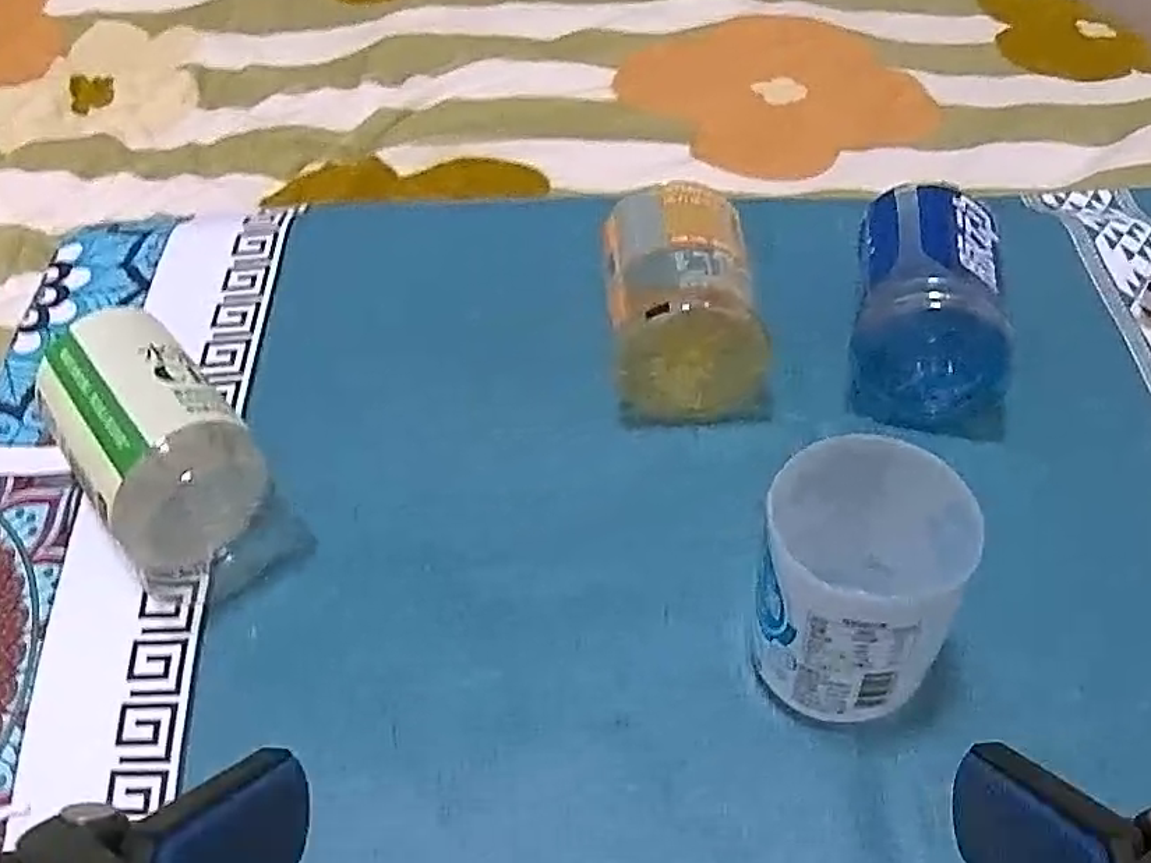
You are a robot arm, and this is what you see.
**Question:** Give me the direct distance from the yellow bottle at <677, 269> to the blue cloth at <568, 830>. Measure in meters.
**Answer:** 0.196 m.

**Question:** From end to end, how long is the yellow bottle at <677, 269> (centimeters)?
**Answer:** 9.3 cm.

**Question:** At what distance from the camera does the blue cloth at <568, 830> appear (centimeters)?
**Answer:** 30.3 cm.

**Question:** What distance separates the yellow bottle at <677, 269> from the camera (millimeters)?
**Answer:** 366 mm.

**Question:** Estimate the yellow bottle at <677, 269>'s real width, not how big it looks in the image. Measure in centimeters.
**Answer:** 5.1 cm.

